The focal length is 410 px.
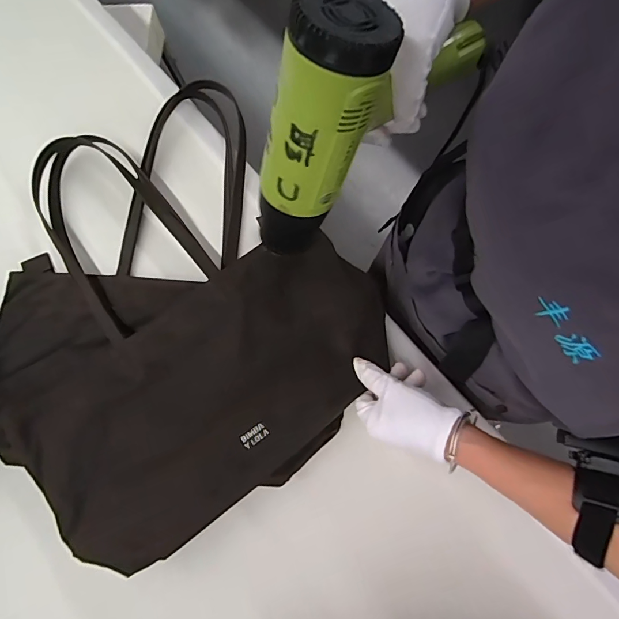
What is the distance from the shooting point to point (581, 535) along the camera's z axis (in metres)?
0.319

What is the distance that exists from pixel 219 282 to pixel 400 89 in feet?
0.923

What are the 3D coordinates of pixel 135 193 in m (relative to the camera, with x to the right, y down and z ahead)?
(-0.223, -0.148, 0.510)

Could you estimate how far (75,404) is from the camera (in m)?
0.441

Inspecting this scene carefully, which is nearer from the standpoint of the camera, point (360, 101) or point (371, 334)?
point (360, 101)

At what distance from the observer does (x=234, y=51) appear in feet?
5.012

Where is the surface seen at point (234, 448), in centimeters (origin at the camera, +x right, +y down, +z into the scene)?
(-7.7, 14.1, 41.8)

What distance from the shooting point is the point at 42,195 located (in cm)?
51.1

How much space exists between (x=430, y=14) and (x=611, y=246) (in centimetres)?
20.6

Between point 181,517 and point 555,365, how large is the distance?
353 millimetres

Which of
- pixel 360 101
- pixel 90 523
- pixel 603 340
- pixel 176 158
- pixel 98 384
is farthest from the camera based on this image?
pixel 176 158

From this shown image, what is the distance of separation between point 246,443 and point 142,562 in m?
0.140

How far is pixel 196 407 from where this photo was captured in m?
0.442

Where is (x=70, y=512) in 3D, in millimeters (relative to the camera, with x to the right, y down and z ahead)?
(-239, 202, 409)

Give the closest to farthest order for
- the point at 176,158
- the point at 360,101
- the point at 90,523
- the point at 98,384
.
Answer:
the point at 360,101 < the point at 90,523 < the point at 98,384 < the point at 176,158

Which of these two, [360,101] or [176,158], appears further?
[176,158]

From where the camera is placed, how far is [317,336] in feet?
1.501

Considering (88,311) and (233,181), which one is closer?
(88,311)

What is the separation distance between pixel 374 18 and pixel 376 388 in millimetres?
314

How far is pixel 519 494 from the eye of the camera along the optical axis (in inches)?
13.30

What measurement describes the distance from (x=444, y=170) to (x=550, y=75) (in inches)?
9.16

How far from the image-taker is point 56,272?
0.505m

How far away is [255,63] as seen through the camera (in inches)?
61.51
